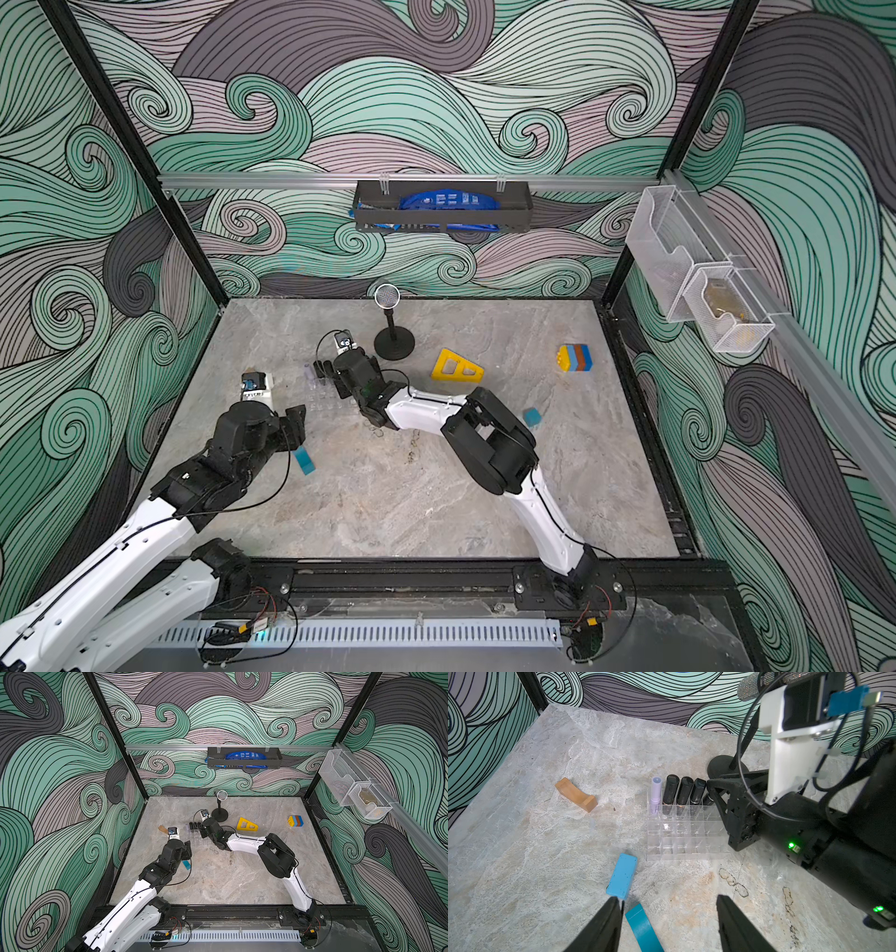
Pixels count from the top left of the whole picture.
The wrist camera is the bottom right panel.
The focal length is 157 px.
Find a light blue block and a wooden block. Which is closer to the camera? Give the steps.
Light blue block: at (622, 876), depth ~ 23.1 cm
Wooden block: at (575, 795), depth ~ 30.3 cm
Comparison: 23.1 < 30.3
Closer to the camera: light blue block
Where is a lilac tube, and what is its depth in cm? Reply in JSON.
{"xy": [656, 791], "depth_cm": 24.7}
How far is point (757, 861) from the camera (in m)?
0.308
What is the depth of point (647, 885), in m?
0.257
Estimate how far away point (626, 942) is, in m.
0.218
